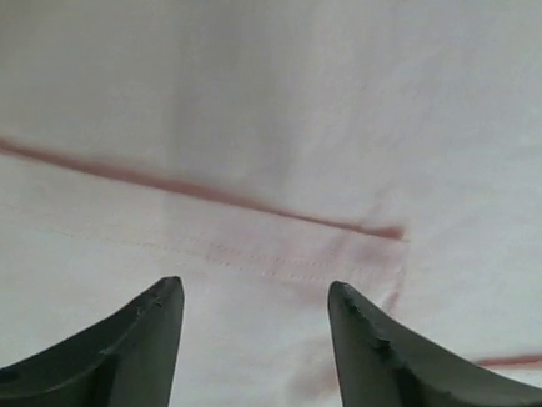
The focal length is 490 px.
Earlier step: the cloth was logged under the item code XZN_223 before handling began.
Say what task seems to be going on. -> The gripper seems to be handling a piece of cloth, perhaps to grasp or fold it.
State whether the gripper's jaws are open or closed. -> Open
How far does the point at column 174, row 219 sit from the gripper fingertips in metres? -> 0.056 m
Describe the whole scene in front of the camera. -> Pale, pinkish-white fabric fills the view, with a darker pink edge running across it and a line of stitching below that edge. Two dark gripper fingers reach in from the bottom, and another short pink edge shows at the lower right.
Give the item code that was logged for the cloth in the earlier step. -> The cloth was logged under the item code XZN_223.
